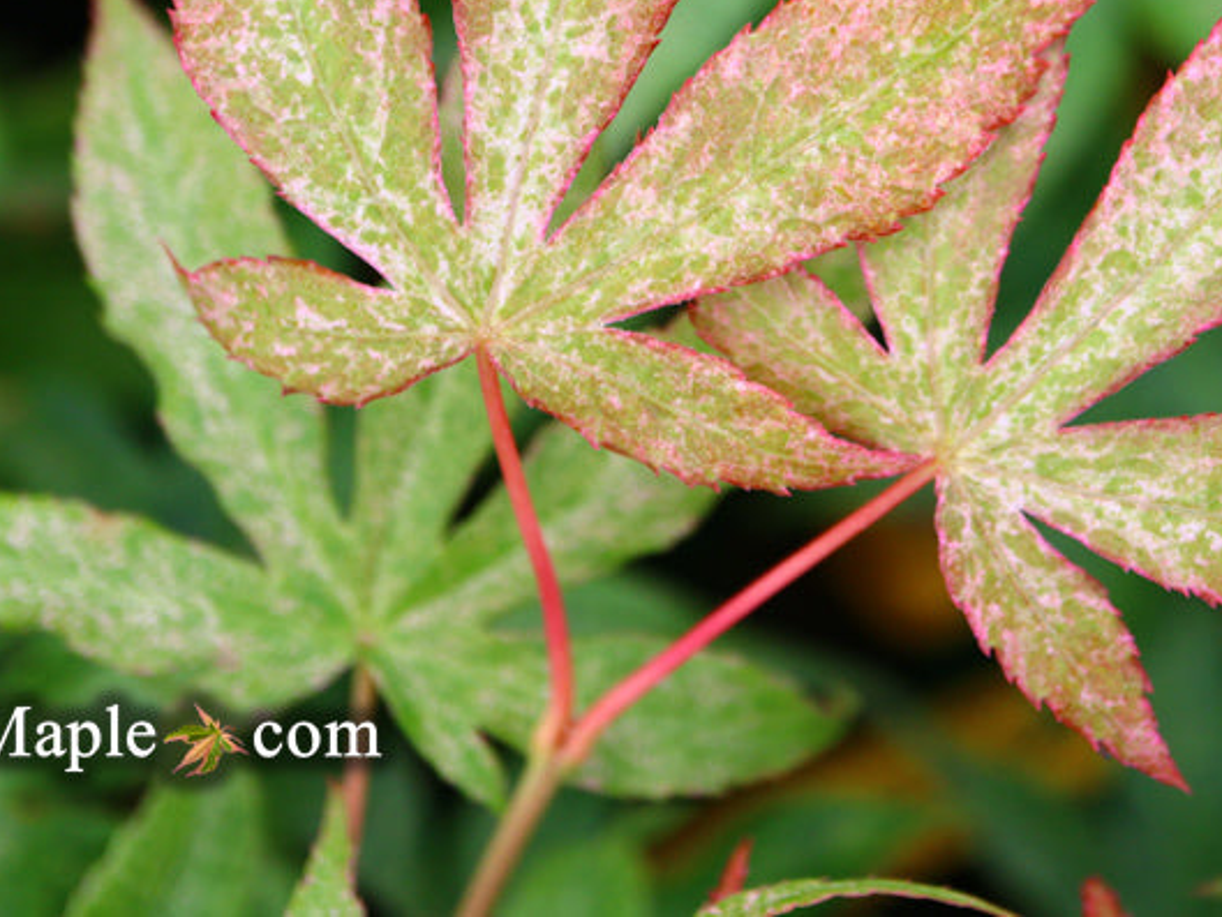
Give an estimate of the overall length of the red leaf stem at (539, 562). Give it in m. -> Approximately 0.023 metres.
